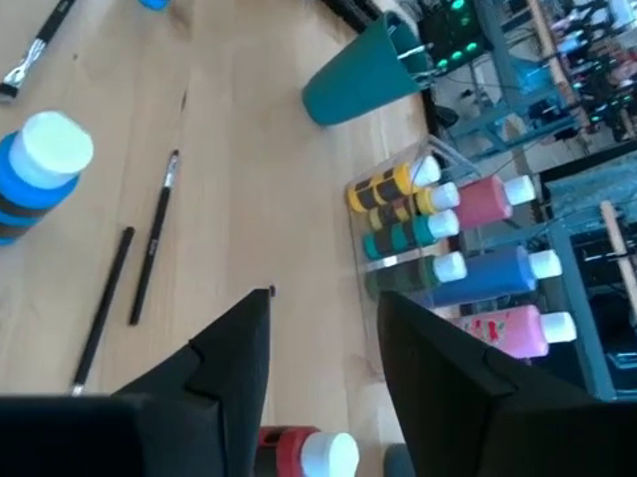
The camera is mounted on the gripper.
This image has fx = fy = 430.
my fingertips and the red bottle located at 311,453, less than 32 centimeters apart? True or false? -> true
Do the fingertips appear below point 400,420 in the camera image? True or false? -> false
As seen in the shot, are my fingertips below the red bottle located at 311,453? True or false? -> false
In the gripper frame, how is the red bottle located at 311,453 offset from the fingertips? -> right: 0.2 centimeters, then down: 14.2 centimeters, then forward: 8.6 centimeters
